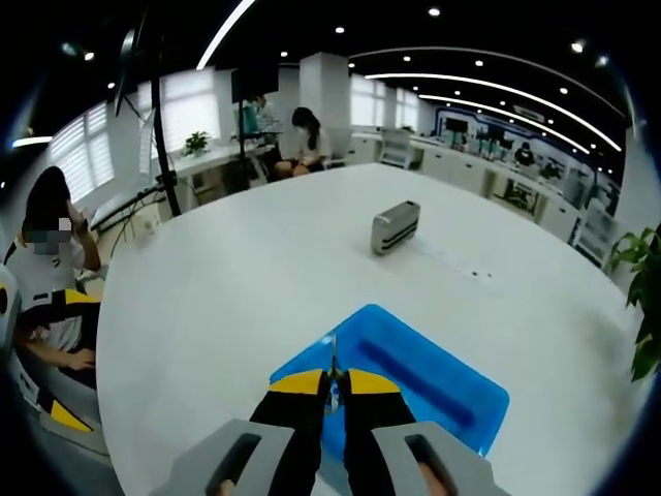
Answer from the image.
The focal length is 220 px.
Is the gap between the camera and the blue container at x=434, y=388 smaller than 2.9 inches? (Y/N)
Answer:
N
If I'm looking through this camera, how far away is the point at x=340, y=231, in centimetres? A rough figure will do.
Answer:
42 centimetres
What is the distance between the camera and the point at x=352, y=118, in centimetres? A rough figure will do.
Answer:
439 centimetres
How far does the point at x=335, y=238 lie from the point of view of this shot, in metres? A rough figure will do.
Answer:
0.40 metres
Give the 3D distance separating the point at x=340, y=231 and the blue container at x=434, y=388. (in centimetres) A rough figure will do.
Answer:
32 centimetres
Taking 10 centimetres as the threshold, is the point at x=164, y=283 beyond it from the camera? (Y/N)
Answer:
Y
